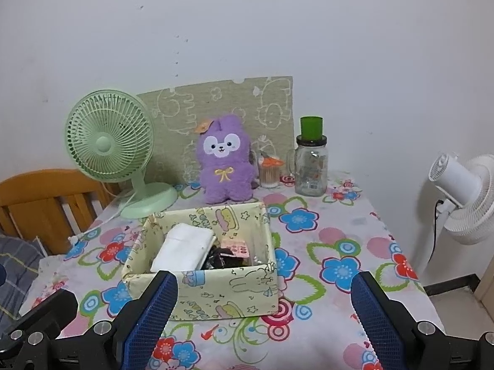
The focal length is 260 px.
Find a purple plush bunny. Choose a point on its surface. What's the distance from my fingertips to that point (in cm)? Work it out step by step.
Where the fingertips would meet: pixel (265, 276), depth ≈ 12.9 cm
Purple plush bunny: pixel (226, 162), depth ≈ 59.7 cm
Forward = object depth - fingertip depth = 59.7 - 12.9 = 46.8 cm
Right of the fingertips ≈ -8.9 cm
Down from the fingertips ≈ -13.8 cm
Straight-line distance = √(forward² + right² + down²) = √(46.8² + (-8.9)² + (-13.8)²) = 49.6 cm
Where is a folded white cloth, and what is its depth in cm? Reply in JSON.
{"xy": [184, 248], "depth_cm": 33.7}
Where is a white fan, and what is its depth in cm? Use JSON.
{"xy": [471, 197], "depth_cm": 55.6}
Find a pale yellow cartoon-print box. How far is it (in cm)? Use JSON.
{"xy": [224, 294], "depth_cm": 29.9}
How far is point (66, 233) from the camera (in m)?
0.798
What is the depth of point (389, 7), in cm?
49.2
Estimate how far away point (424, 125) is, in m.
0.663
